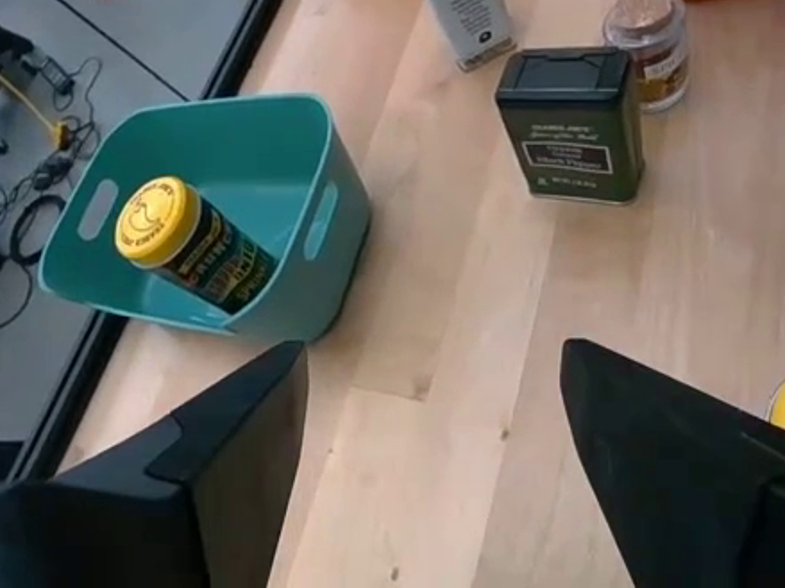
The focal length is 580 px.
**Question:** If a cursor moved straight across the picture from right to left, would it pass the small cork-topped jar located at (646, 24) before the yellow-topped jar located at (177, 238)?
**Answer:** yes

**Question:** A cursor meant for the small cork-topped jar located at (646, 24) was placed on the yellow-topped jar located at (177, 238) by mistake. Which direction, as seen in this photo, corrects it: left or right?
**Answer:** right

